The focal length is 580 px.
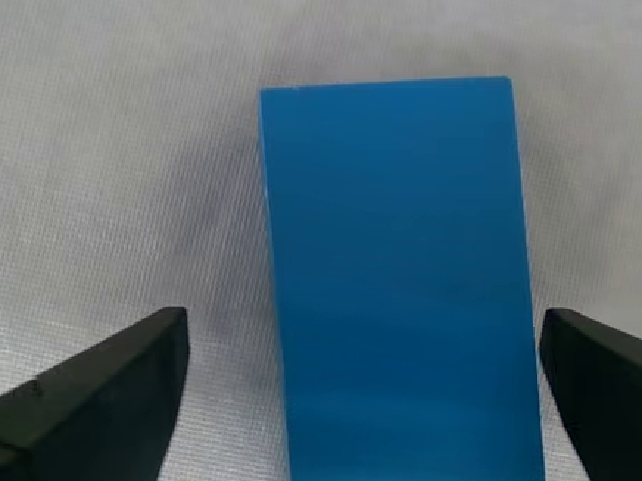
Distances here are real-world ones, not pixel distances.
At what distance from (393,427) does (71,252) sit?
0.075m

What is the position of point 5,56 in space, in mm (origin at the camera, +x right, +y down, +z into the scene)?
(-67, -39, 119)

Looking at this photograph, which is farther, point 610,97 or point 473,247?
point 610,97

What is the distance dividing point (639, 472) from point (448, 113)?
6.1cm

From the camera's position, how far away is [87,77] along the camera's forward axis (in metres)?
0.121

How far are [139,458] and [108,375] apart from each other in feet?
0.055

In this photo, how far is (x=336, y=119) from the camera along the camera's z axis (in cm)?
9.8

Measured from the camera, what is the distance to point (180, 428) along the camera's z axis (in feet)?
0.401

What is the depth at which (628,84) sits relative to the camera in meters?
0.133

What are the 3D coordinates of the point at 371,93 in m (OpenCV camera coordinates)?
(0.009, -0.025, 0.098)

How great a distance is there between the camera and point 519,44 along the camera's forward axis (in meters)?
0.130

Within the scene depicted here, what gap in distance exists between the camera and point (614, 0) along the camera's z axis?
0.132m

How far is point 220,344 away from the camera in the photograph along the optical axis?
123 millimetres

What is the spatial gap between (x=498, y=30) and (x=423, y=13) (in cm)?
1.7

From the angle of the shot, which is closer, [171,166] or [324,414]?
[324,414]

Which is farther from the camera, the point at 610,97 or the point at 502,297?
the point at 610,97

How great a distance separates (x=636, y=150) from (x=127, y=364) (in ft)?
0.391

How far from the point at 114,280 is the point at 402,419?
0.066 meters

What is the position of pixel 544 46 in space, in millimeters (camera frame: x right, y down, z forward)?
(51, -44, 131)

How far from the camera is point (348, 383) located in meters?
0.096

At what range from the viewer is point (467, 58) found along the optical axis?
0.423 feet
